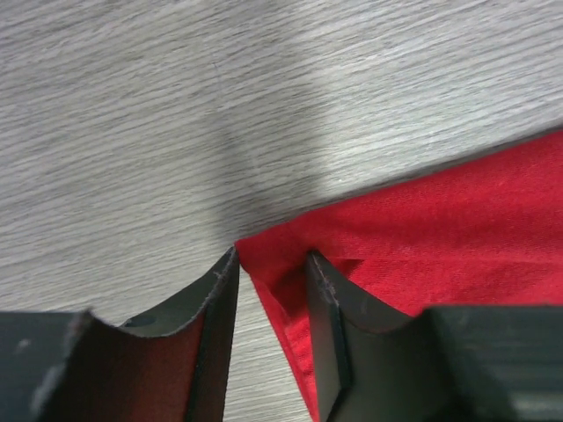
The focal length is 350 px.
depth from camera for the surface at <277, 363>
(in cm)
Estimated at 18.0 cm.
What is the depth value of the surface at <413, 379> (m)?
0.045 m, roughly.
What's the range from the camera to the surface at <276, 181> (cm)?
Roughly 14.2 cm.
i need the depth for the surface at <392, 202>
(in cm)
Roughly 14.1 cm from the viewpoint.
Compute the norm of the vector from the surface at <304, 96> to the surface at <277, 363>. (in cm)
Estimated: 13.3 cm.
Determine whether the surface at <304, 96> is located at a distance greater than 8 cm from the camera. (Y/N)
Y
